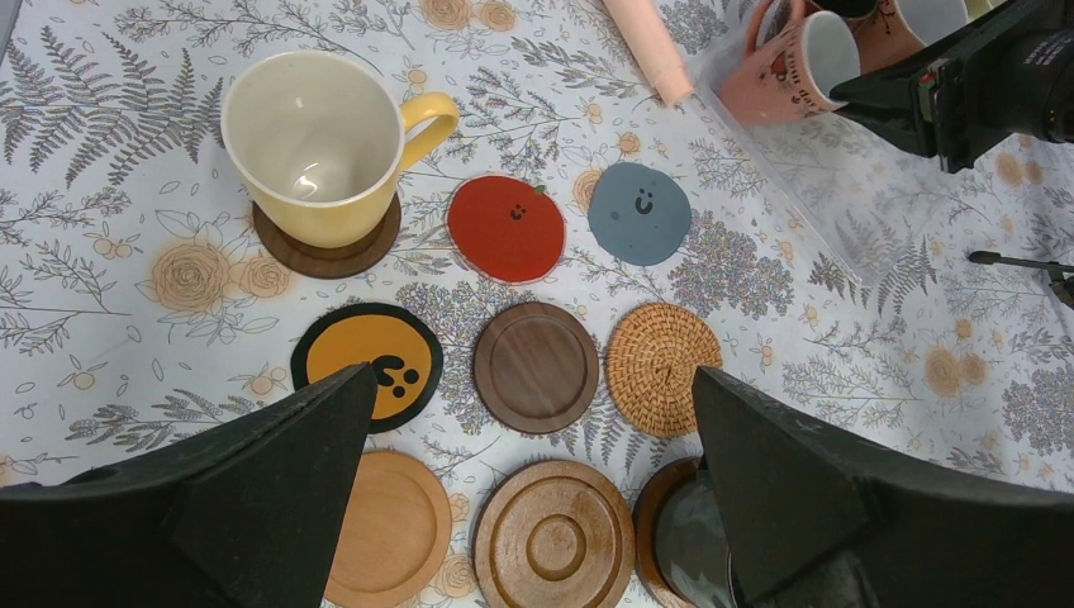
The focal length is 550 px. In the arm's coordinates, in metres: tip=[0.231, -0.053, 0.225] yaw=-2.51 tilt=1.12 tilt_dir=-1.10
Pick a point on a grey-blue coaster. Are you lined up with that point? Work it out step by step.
Grey-blue coaster: at (638, 208)
Where the gripper would land if lowered vertically: (432, 410)
Gap right in the image ~ 0.154 m
Gap up in the image ~ 0.158 m
Image right, in the arm's axes = (cos(yaw), sin(yaw)) = (cos(-2.51), sin(-2.51)) = (-0.807, -0.590)
Image up, in the arm's axes = (-sin(yaw), cos(yaw)) = (0.590, -0.807)
Move = gap right * image right + gap up * image up = 0.154 * (-0.807, -0.590) + 0.158 * (0.590, -0.807) = (-0.031, -0.218) m
Target = tip + move = (0.231, -0.053) + (-0.031, -0.218) = (0.200, -0.271) m
Distance to move = sqrt((-0.031)**2 + (-0.218)**2) = 0.220 m
Lined up (within 0.02 m)? 0.220 >= 0.02, so no
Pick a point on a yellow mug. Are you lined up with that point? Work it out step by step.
Yellow mug: at (314, 123)
Where the gripper would land if lowered vertically: (432, 410)
Gap right in the image ~ -0.081 m
Gap up in the image ~ 0.159 m
Image right, in the arm's axes = (cos(yaw), sin(yaw)) = (cos(-2.51), sin(-2.51)) = (-0.807, -0.590)
Image up, in the arm's axes = (-sin(yaw), cos(yaw)) = (0.590, -0.807)
Move = gap right * image right + gap up * image up = -0.081 * (-0.807, -0.590) + 0.159 * (0.590, -0.807) = (0.159, -0.081) m
Target = tip + move = (0.231, -0.053) + (0.159, -0.081) = (0.390, -0.134) m
Distance to move = sqrt(0.159**2 + (-0.081)**2) = 0.178 m
Lined up (within 0.02 m)? 0.178 >= 0.02, so no
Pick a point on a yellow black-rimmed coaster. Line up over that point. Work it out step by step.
Yellow black-rimmed coaster: at (367, 332)
Where the gripper would land if lowered vertically: (432, 410)
Gap right in the image ~ -0.043 m
Gap up in the image ~ 0.048 m
Image right, in the arm's axes = (cos(yaw), sin(yaw)) = (cos(-2.51), sin(-2.51)) = (-0.807, -0.590)
Image up, in the arm's axes = (-sin(yaw), cos(yaw)) = (0.590, -0.807)
Move = gap right * image right + gap up * image up = -0.043 * (-0.807, -0.590) + 0.048 * (0.590, -0.807) = (0.063, -0.013) m
Target = tip + move = (0.231, -0.053) + (0.063, -0.013) = (0.294, -0.066) m
Distance to move = sqrt(0.063**2 + (-0.013)**2) = 0.064 m
Lined up before moving (within 0.02 m)? 0.064 >= 0.02, so no
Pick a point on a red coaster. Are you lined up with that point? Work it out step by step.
Red coaster: at (504, 218)
Where the gripper would land if lowered vertically: (432, 410)
Gap right in the image ~ 0.045 m
Gap up in the image ~ 0.136 m
Image right, in the arm's axes = (cos(yaw), sin(yaw)) = (cos(-2.51), sin(-2.51)) = (-0.807, -0.590)
Image up, in the arm's axes = (-sin(yaw), cos(yaw)) = (0.590, -0.807)
Move = gap right * image right + gap up * image up = 0.045 * (-0.807, -0.590) + 0.136 * (0.590, -0.807) = (0.044, -0.136) m
Target = tip + move = (0.231, -0.053) + (0.044, -0.136) = (0.275, -0.189) m
Distance to move = sqrt(0.044**2 + (-0.136)**2) = 0.143 m
Lined up (within 0.02 m)? 0.143 >= 0.02, so no
